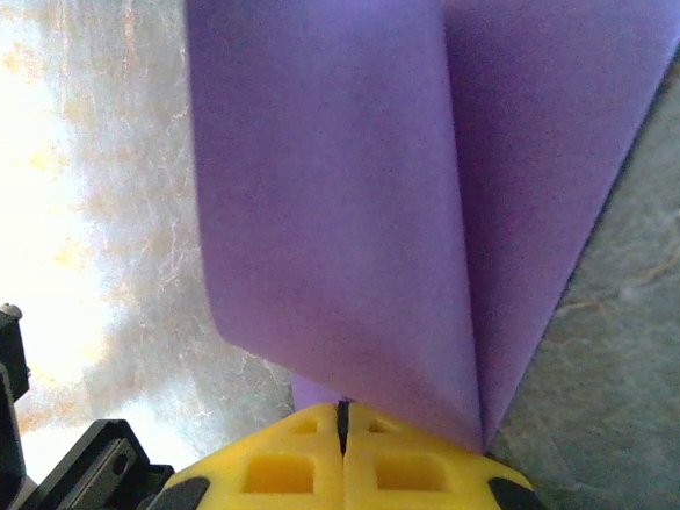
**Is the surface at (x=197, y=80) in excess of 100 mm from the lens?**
Nope

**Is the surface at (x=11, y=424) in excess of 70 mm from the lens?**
Yep

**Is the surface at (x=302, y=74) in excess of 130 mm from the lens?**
Nope

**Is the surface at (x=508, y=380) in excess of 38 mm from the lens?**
Yep

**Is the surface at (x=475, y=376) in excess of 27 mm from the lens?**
Yep

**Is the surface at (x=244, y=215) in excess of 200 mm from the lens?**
Nope

